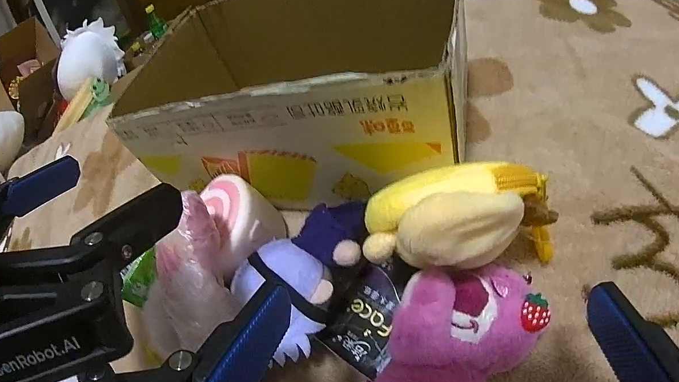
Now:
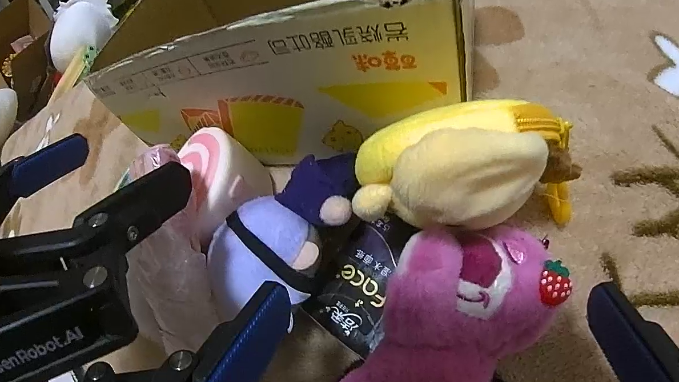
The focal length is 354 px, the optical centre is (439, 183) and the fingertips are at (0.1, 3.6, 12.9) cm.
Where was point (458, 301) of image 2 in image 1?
[452, 328]
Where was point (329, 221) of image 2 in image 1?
[341, 262]
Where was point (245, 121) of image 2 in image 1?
[262, 171]
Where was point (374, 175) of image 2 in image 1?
[382, 226]
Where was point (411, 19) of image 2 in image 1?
[410, 93]
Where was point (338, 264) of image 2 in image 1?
[349, 299]
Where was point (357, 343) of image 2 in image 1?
[366, 367]
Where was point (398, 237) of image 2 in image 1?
[401, 276]
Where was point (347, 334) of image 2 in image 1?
[357, 360]
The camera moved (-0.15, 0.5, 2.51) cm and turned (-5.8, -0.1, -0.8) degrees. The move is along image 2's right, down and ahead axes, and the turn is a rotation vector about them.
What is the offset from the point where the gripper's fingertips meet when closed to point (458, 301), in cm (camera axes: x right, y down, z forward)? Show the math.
Match in image 1: (452, 328)
Lens distortion: too large to triangulate
Depth by eye ≈ 11.1 cm
Right of the camera ≈ 0.6 cm
Down from the camera ≈ 3.9 cm
From the fingertips = (right, down, depth) − fingertips = (0.6, 3.9, 11.1) − (0.1, 3.6, 12.9) = (0.5, 0.3, -1.8) cm
If I closed now, would that point be between the fingertips? yes
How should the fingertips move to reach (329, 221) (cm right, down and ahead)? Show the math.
Match in image 1: (341, 262)
Lens distortion: small
Corrected for the turn = (341, 262) rotated by (5.8, 0.1, 0.8) degrees = (342, 224)
Parallax in x = 342 − 329 = 13 px
Pixels from centre = 342 − 439 = -97 px
Depth = (focal length × move right − pixels from centre × move ahead) ÷ parallax = (354 × (-0.15) − (-97) × 2.51) ÷ 13 = (-53.1 − (-243.47)) ÷ 13 = 190.37 ÷ 13 = 14.6 cm
Right of the camera ≈ -4.7 cm
Down from the camera ≈ 1.6 cm
From the fingertips = (right, down, depth) − fingertips = (-4.7, 1.6, 14.6) − (0.1, 3.6, 12.9) = (-4.8, -2.0, 1.7) cm
If I closed now, would that point be between the fingertips? no
